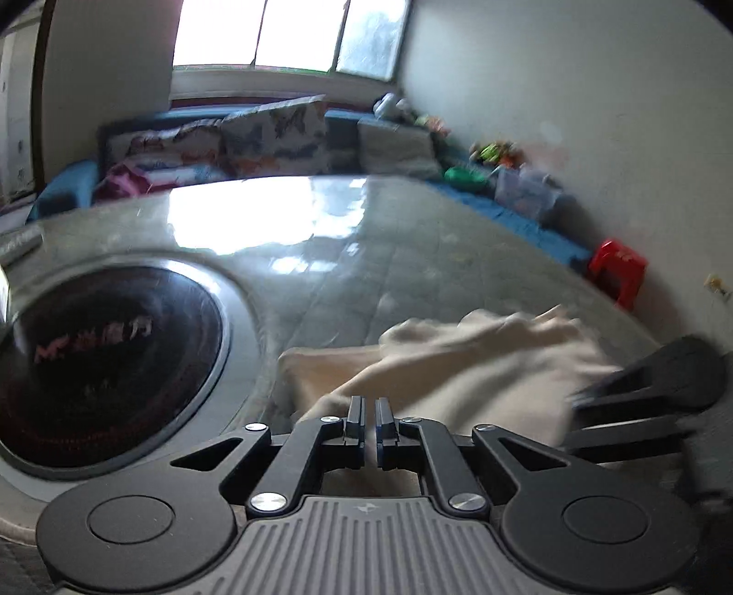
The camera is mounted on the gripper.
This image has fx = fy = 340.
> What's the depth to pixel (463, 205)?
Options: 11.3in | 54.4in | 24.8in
24.8in
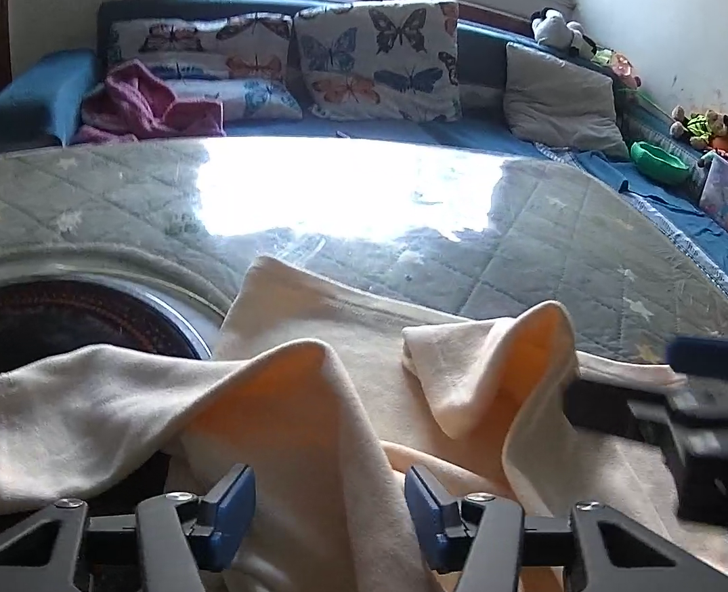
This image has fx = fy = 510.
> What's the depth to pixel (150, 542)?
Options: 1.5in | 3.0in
3.0in
